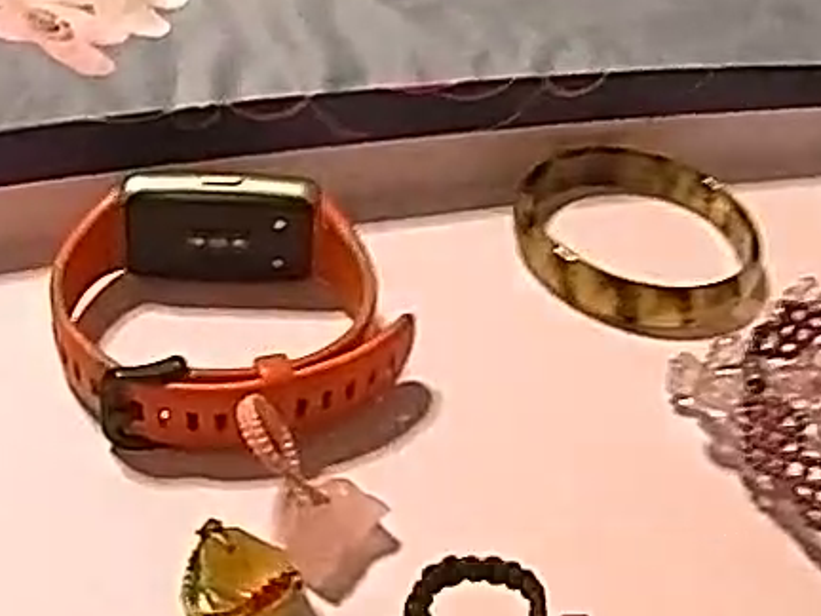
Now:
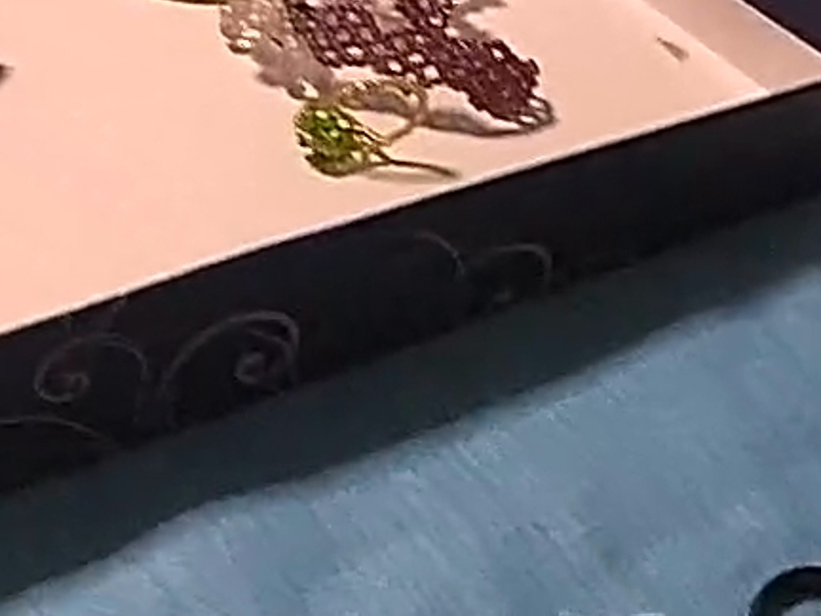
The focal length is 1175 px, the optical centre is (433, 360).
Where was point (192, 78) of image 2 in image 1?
[636, 440]
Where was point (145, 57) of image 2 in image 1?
[579, 398]
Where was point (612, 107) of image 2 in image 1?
out of view
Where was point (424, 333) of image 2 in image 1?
out of view
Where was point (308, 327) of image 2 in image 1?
out of view
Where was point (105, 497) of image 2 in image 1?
out of view
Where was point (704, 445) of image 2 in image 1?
out of view
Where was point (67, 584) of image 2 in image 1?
out of view
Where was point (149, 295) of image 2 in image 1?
out of view
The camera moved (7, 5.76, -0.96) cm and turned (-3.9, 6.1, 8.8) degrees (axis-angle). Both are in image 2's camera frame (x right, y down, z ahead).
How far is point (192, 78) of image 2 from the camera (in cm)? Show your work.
Same point in image 1: (636, 440)
Lens distortion: too large to triangulate
Estimated depth ≈ 24.8 cm
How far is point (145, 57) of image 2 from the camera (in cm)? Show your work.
Same point in image 1: (579, 398)
Lens distortion: too large to triangulate
Estimated depth ≈ 25.3 cm
